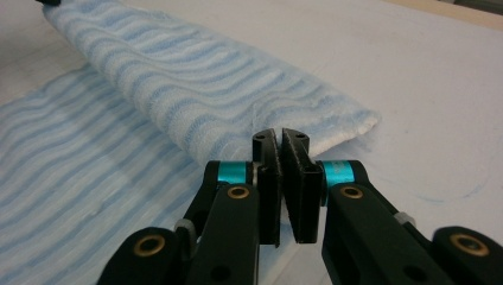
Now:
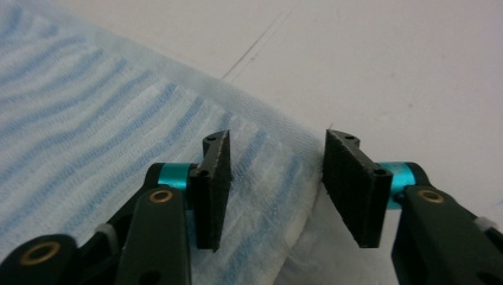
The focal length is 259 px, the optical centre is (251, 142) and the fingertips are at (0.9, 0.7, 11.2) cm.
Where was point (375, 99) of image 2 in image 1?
[381, 125]
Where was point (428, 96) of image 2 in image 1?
[420, 127]
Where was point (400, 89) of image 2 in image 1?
[399, 121]
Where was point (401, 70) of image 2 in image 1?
[401, 108]
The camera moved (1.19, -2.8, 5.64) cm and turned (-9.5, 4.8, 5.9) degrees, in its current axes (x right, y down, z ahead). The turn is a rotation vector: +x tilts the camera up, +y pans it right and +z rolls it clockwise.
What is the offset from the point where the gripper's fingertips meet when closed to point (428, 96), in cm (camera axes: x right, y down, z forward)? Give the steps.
In image 1: (420, 127)
Lens distortion: small
Without the rotation = (420, 127) rotated by (9.5, -4.8, -5.9) degrees = (390, 69)
Shift in x = 390 - 428 = -38 px
Pixels from centre = 390 - 251 = 139 px
Depth = (focal length * move right - pixels from centre * move ahead) / shift = (259 * 1.19 - 139 * 5.64) / (-38) = (308.21 - 783.96) / (-38) = -475.75 / (-38) = 12.5 cm
Right of the camera ~ 8.7 cm
Down from the camera ~ -2.2 cm
From the fingertips = (right, down, depth) - fingertips = (8.7, -2.2, 12.5) - (0.9, 0.7, 11.2) = (7.8, -2.9, 1.3) cm
If I closed now, would that point be between the fingertips? no
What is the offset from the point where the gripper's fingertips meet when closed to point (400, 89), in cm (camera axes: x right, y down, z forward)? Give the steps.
In image 1: (399, 121)
Lens distortion: small
Without the rotation = (399, 121) rotated by (9.5, -4.8, -5.9) degrees = (371, 65)
Shift in x = 371 - 400 = -29 px
Pixels from centre = 371 - 251 = 120 px
Depth = (focal length * move right - pixels from centre * move ahead) / shift = (259 * 1.19 - 120 * 5.64) / (-29) = (308.21 - 676.8) / (-29) = -368.59 / (-29) = 12.7 cm
Right of the camera = (x - centre x) * depth / focal length = (400 - 251) * 12.7 / 259 = 7.3 cm
Down from the camera = (y - centre y) * depth / focal length = (89 - 142) * 12.7 / 259 = -2.6 cm
From the fingertips = (right, down, depth) - fingertips = (7.3, -2.6, 12.7) - (0.9, 0.7, 11.2) = (6.4, -3.3, 1.5) cm
If I closed now, would that point be between the fingertips? no
